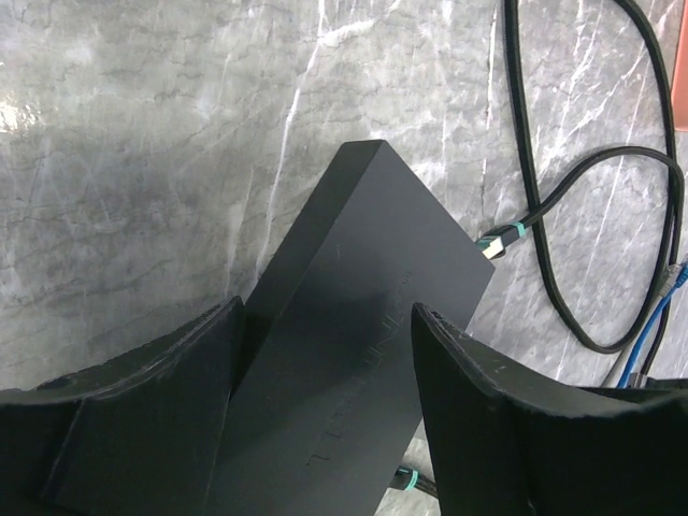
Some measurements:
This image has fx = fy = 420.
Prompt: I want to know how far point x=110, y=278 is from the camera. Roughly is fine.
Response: About 5 inches.

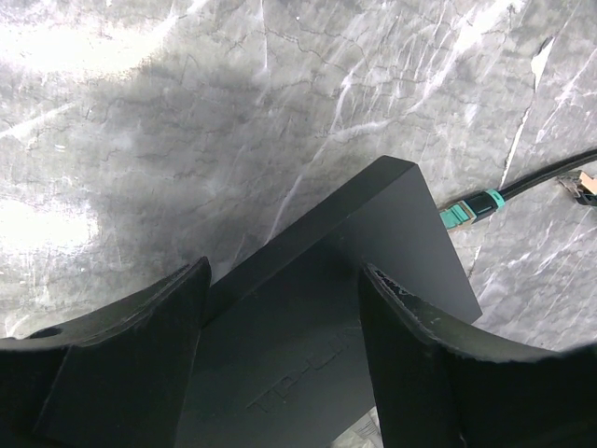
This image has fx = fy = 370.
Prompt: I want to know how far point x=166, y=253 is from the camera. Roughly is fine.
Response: About 6 inches.

